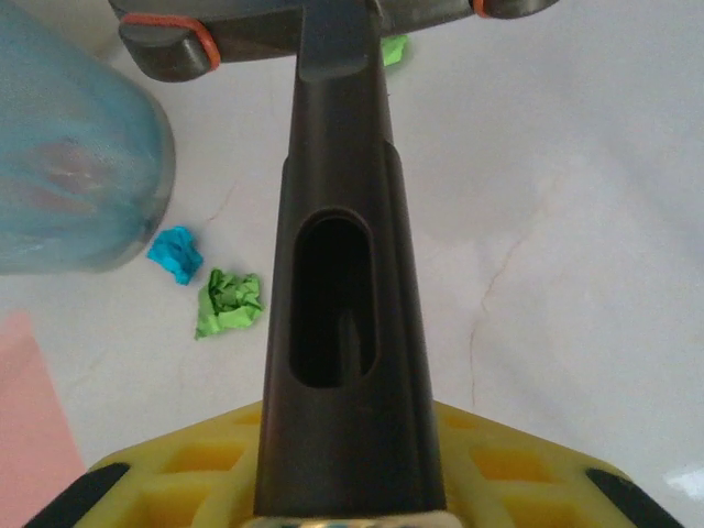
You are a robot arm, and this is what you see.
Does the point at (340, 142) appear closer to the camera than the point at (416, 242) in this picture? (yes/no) yes
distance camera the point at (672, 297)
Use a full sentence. Looking through the camera, the point at (672, 297) is about 27 cm away.
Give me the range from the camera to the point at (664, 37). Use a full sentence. The depth of the point at (664, 37) is 29 cm.
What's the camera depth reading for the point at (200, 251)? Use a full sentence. The distance from the camera to the point at (200, 251) comes out to 41 cm.
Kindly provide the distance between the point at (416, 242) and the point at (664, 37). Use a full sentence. The distance of the point at (416, 242) from the point at (664, 37) is about 21 cm.
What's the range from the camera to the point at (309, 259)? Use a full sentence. The scene depth at the point at (309, 259) is 6 cm.
